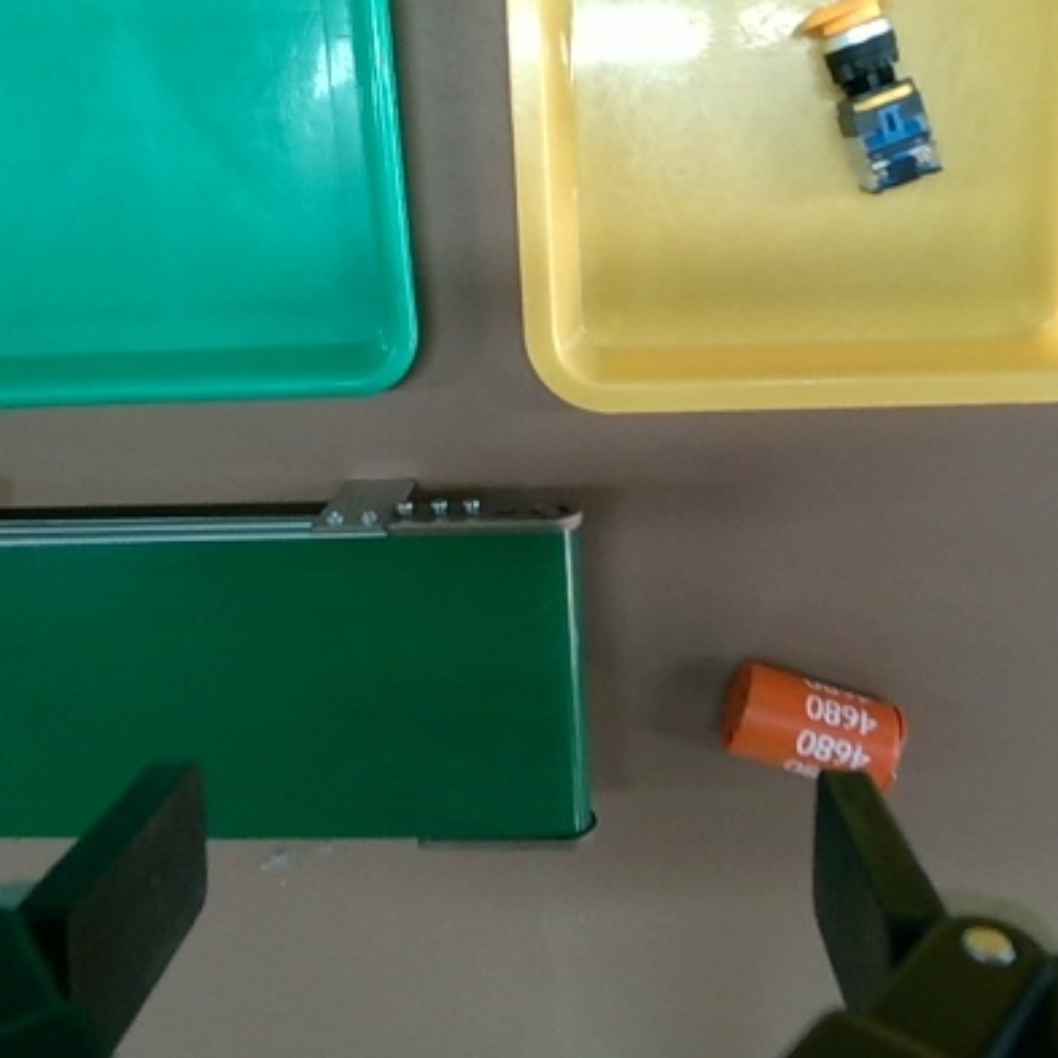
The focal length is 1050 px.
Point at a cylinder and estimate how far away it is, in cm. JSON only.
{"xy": [814, 725], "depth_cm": 48.9}
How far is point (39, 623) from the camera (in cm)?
46.1
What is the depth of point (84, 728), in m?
0.474
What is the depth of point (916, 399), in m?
0.460
